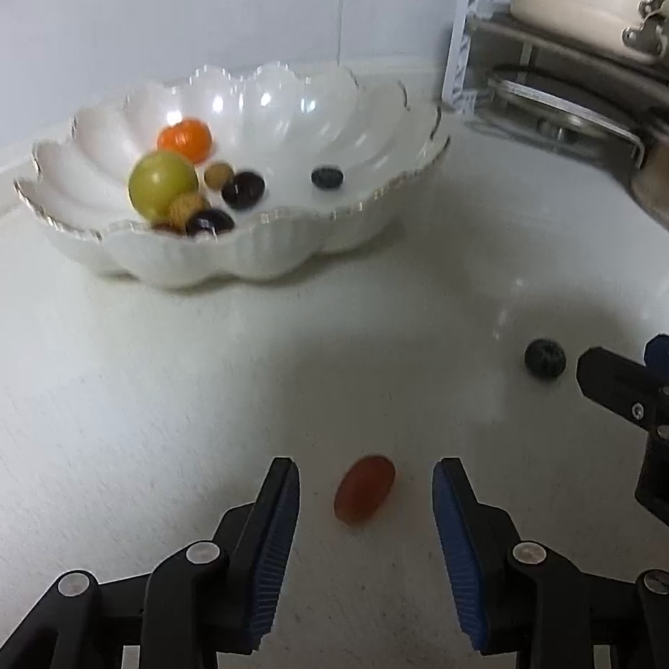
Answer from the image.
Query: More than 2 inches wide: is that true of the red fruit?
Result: Nope
